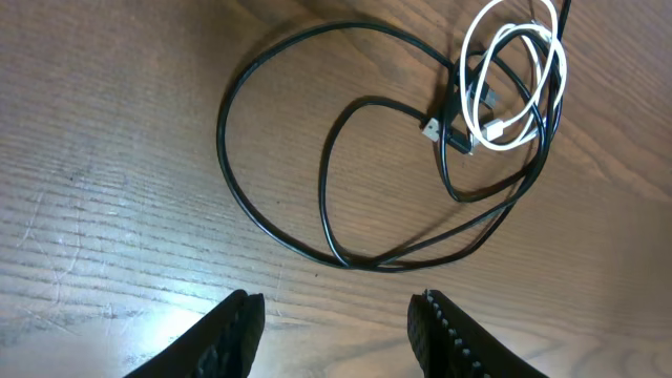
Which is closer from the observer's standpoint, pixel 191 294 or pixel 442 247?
pixel 191 294

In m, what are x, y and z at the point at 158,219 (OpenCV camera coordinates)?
(-0.103, 0.017, 0.194)

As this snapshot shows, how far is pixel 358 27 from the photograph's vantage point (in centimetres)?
21.3

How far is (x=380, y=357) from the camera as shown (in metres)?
0.278

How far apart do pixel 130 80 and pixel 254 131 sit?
2.67 inches

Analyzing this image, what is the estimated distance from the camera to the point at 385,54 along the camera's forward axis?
0.225 m

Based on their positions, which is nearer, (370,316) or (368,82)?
(368,82)

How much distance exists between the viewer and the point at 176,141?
0.620ft

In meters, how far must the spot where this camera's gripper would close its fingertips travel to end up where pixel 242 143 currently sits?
0.136

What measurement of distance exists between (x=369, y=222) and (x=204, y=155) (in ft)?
0.391

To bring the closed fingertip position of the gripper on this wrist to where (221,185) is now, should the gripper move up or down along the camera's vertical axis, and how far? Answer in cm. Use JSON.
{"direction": "up", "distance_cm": 3.6}

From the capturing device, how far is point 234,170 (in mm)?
204

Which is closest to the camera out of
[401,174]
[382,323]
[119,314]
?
[119,314]

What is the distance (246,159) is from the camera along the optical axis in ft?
0.674

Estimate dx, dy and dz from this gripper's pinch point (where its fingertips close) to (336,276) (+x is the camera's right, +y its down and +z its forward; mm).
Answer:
(-1, 29, 151)

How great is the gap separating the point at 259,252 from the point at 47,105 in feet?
0.441

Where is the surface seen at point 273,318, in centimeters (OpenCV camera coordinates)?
(-4.5, 8.9, 23.4)

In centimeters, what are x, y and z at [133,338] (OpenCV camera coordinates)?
(-12.3, 8.9, 20.2)

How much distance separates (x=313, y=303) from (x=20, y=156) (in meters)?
0.186

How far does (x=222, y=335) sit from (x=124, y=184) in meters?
0.148

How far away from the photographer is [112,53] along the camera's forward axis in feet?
0.557

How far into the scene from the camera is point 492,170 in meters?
0.281

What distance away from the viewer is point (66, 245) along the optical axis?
0.180 meters

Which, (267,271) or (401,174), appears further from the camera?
(401,174)

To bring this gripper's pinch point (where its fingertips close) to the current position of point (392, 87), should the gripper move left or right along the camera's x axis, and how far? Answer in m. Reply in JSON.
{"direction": "right", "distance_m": 0.037}

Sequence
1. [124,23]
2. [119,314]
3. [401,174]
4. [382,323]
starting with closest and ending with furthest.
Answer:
[124,23], [119,314], [401,174], [382,323]
